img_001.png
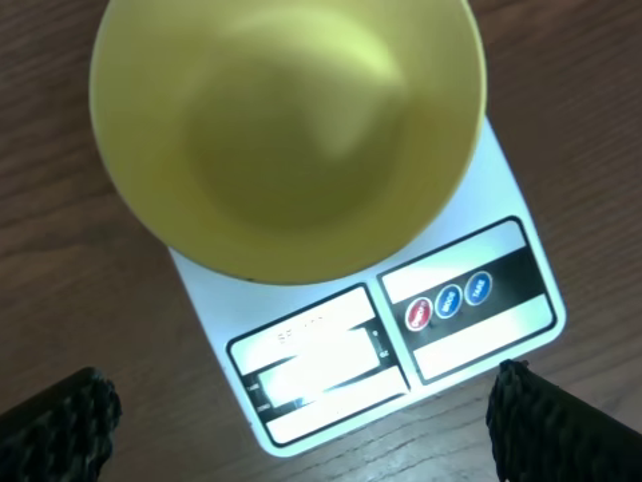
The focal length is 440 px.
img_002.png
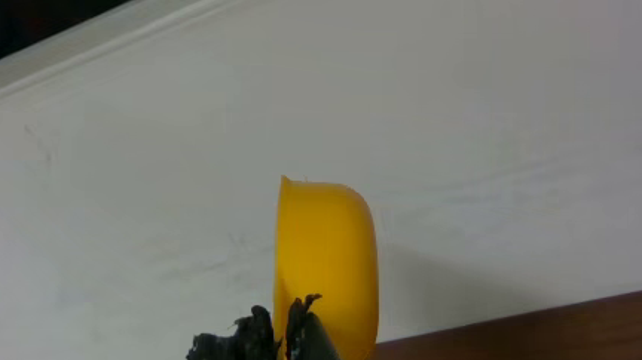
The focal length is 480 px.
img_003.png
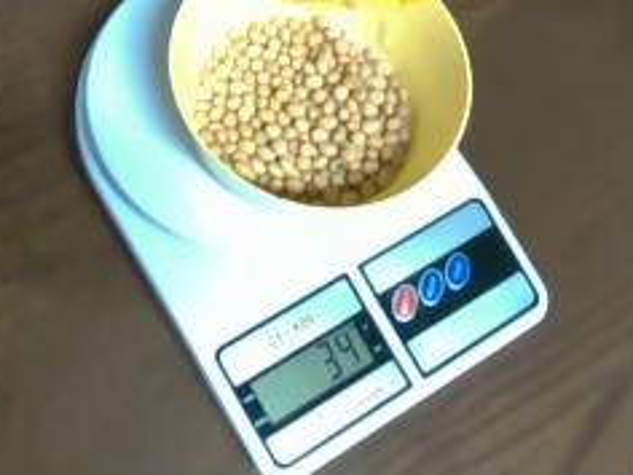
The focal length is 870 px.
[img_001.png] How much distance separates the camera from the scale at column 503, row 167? 19.3 centimeters, roughly.
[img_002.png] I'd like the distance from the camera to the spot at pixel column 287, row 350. Estimated at 8.4 centimeters.
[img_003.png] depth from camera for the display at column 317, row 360 36.9 centimeters.
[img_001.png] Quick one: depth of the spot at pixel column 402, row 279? That's 19.2 centimeters.
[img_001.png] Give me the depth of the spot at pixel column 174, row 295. It's about 21.0 centimeters away.
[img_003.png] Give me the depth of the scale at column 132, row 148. Looks like 36.0 centimeters.
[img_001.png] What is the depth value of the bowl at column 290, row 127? The bowl at column 290, row 127 sits about 17.5 centimeters away.
